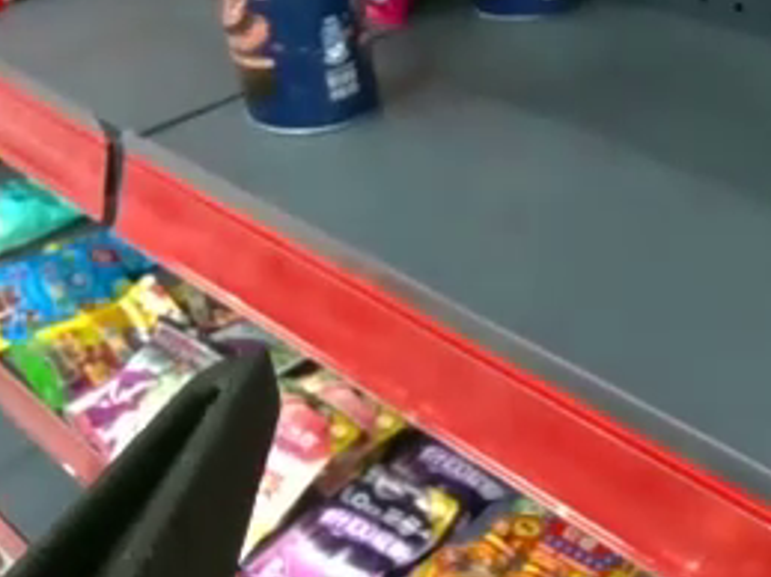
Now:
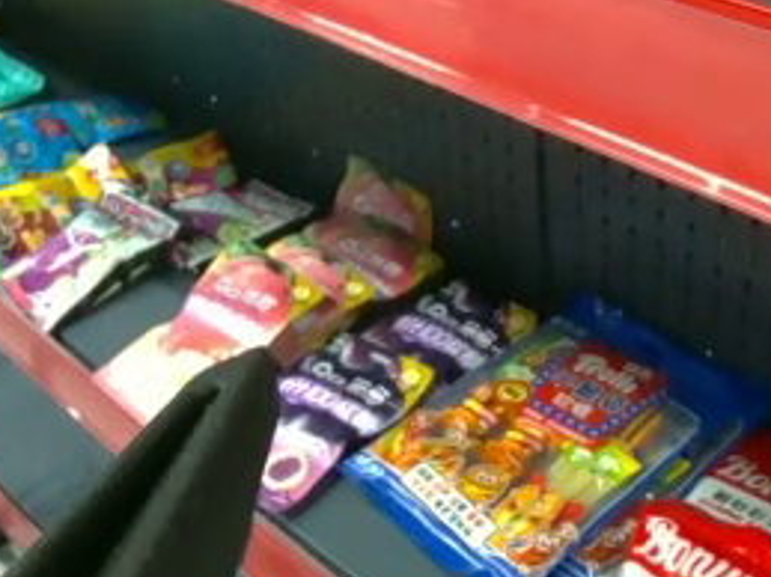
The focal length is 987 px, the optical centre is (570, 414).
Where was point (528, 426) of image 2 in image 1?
[542, 560]
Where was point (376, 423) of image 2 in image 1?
[410, 553]
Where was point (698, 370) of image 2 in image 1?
hidden
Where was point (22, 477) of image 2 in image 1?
hidden
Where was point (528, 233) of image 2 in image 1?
hidden
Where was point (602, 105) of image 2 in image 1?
[605, 508]
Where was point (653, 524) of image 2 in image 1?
out of view
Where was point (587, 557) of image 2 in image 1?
out of view
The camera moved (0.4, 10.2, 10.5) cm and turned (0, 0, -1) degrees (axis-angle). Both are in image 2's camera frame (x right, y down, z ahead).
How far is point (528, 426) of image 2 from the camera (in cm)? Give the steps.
In image 1: (542, 560)
Lens distortion: small
With the camera's turn undone = (542, 560) rotated by (0, 0, 1) degrees = (539, 559)
Disparity in y = 559 - 426 = 133 px
Pixels from centre = 559 - 414 = 145 px
Depth = (focal length × move down - pixels from centre × move ahead) / disparity = (987 × 10.2 - 145 × 10.5) / 133 = (10067.4 - 1522.5) / 133 = 8544.9 / 133 = 64.2 cm
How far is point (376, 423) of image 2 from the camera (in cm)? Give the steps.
In image 1: (410, 553)
Lens distortion: small
With the camera's turn undone = (410, 553) rotated by (0, 0, 1) degrees = (408, 550)
Disparity in y = 550 - 423 = 127 px
Pixels from centre = 550 - 414 = 136 px
Depth = (focal length × move down - pixels from centre × move ahead) / disparity = (987 × 10.2 - 136 × 10.5) / 127 = (10067.4 - 1428) / 127 = 8639.4 / 127 = 68.0 cm
